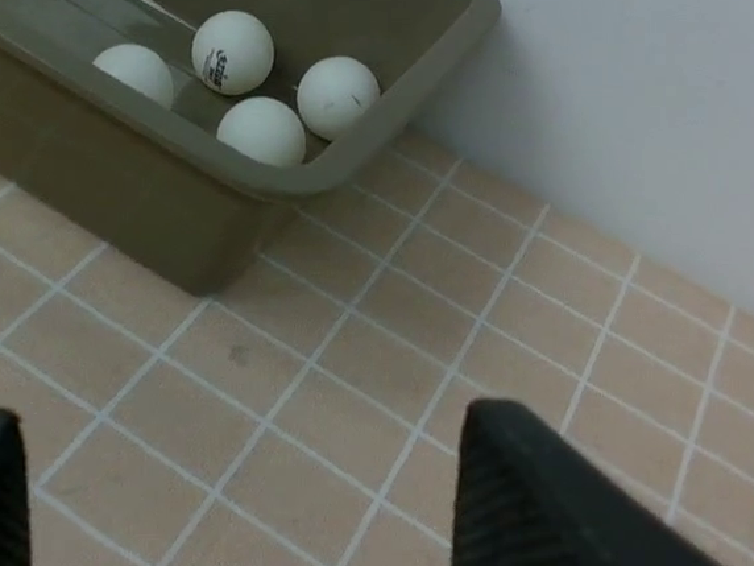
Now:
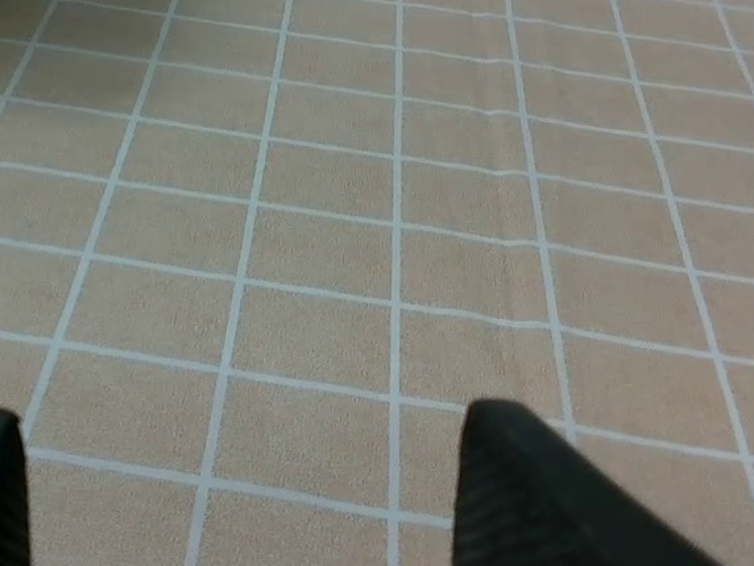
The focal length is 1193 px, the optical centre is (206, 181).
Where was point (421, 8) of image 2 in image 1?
[725, 402]
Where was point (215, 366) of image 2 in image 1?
out of view
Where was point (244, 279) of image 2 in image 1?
out of view
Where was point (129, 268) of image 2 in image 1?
out of view
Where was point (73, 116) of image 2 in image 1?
[364, 408]
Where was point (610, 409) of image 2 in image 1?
out of view
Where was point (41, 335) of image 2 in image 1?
out of view
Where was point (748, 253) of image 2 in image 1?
out of view
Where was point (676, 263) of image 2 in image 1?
out of view
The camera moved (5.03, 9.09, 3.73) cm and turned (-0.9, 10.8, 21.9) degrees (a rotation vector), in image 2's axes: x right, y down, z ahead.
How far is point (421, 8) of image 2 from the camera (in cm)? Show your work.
Same point in image 1: (725, 402)
Lens distortion: small
With the camera's turn undone = (725, 402) rotated by (0.9, -10.8, -21.9) degrees = (517, 215)
Shift in y = 215 − 8 = 207 px
Pixels from centre = 215 − 181 = 34 px
Depth = (focal length × move down − pixels from centre × move ahead) / shift = (1193 × 9.09 − 34 × 3.73) / 207 = (10844.37 − 126.82) / 207 = 10717.55 / 207 = 51.8 cm
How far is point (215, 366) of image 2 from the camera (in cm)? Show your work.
Same point in image 1: out of view, so can't triangulate
Estimated depth ≈ 33.5 cm
